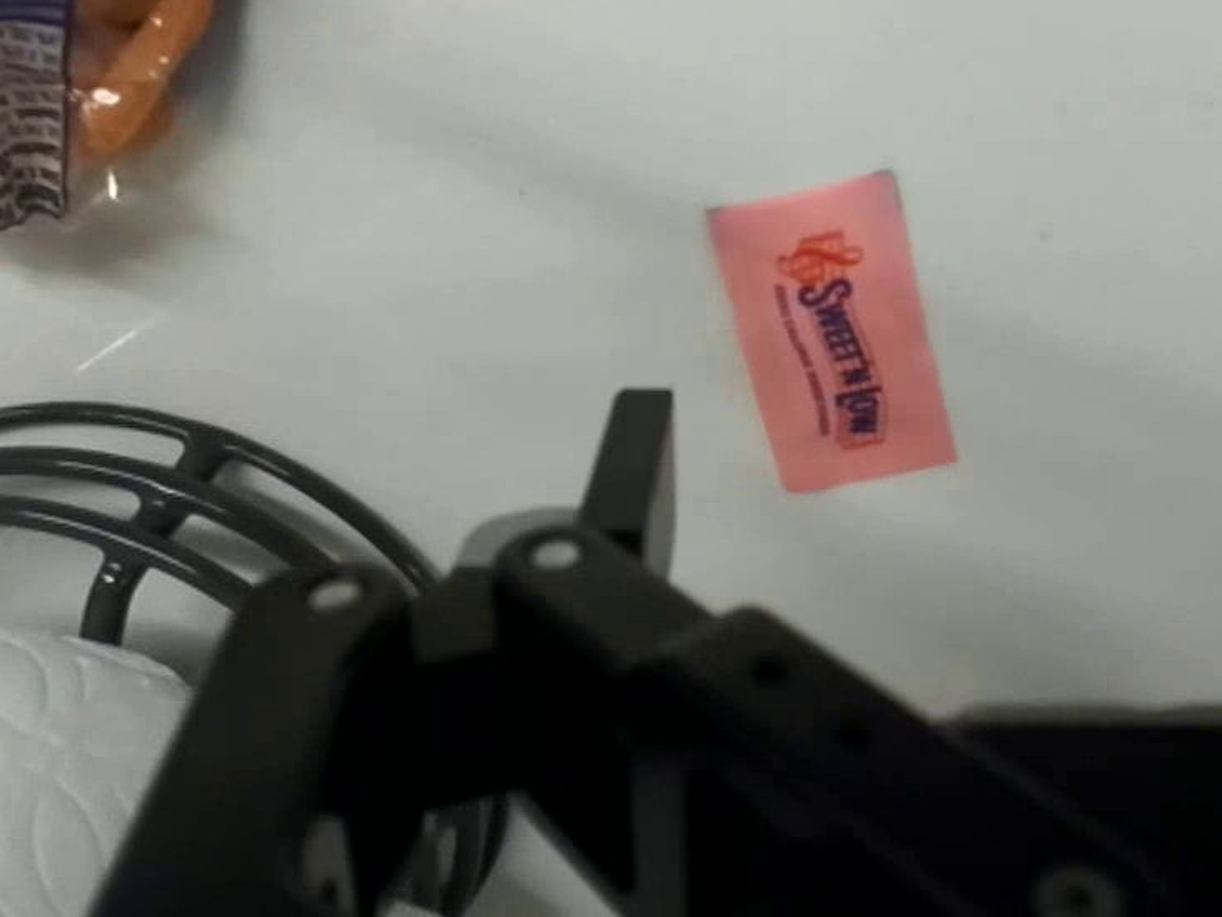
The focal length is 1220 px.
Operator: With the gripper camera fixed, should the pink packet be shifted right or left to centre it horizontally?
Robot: Left
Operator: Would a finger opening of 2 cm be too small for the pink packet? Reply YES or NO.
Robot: YES
